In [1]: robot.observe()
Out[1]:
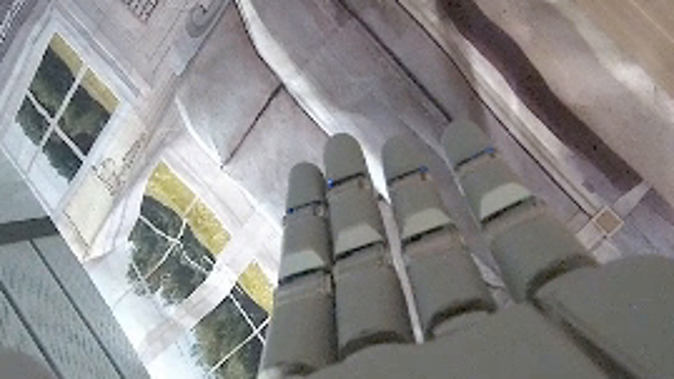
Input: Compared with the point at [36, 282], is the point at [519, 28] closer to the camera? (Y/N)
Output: Y
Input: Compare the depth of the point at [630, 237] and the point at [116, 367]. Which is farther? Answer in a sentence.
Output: Of the point at [630, 237] and the point at [116, 367], the one with the larger depth is the point at [116, 367].
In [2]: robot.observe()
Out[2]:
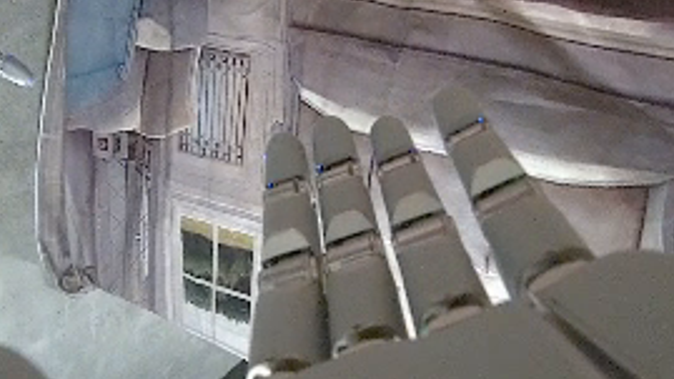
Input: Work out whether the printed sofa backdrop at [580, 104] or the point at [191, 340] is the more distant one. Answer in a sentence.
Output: When the printed sofa backdrop at [580, 104] and the point at [191, 340] are compared by camera distance, the farther is the point at [191, 340].
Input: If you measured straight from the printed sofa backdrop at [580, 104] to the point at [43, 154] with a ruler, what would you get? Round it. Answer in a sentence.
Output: The point at [43, 154] lies at a distance from the printed sofa backdrop at [580, 104] of about 104cm.
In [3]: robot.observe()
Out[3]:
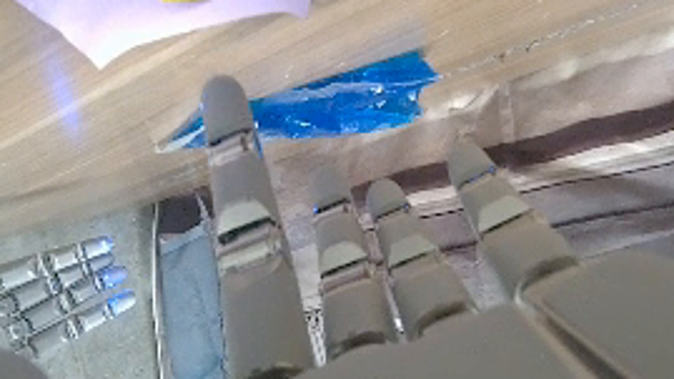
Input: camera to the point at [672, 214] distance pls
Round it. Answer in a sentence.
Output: The distance between the lens and the point at [672, 214] is 68cm.
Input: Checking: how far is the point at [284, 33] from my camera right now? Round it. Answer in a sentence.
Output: The distance between the camera and the point at [284, 33] comes out to 25cm.
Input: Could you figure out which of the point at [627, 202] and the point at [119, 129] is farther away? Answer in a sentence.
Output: Out of the point at [627, 202] and the point at [119, 129], the one further from the camera is the point at [627, 202].
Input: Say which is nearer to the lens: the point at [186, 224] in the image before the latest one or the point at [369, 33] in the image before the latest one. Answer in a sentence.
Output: Of the two, the point at [186, 224] in the image before the latest one and the point at [369, 33] in the image before the latest one, the one nearest the camera is the point at [369, 33] in the image before the latest one.
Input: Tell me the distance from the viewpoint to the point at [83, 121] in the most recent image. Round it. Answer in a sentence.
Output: The depth of the point at [83, 121] in the most recent image is 30cm.
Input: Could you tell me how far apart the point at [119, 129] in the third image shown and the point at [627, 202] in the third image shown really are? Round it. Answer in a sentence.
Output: The distance of the point at [119, 129] in the third image shown from the point at [627, 202] in the third image shown is about 60cm.
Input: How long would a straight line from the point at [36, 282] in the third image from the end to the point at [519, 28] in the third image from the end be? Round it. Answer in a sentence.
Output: In the real scene, the point at [36, 282] in the third image from the end and the point at [519, 28] in the third image from the end are separated by 178cm, point to point.
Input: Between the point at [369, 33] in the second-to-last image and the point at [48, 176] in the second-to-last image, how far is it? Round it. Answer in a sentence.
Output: The direct distance between the point at [48, 176] in the second-to-last image and the point at [369, 33] in the second-to-last image works out to 80cm.
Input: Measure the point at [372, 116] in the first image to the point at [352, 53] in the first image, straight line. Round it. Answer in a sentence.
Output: The real-world distance between the point at [372, 116] in the first image and the point at [352, 53] in the first image is approximately 8cm.
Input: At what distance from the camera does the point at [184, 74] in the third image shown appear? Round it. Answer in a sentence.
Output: The z-distance from the camera to the point at [184, 74] in the third image shown is 26cm.
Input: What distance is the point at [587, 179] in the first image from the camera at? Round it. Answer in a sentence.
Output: The range from the camera to the point at [587, 179] in the first image is 69cm.
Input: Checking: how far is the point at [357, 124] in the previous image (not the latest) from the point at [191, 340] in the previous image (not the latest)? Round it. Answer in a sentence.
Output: As the crow flies, the point at [357, 124] in the previous image (not the latest) to the point at [191, 340] in the previous image (not the latest) is 139cm.
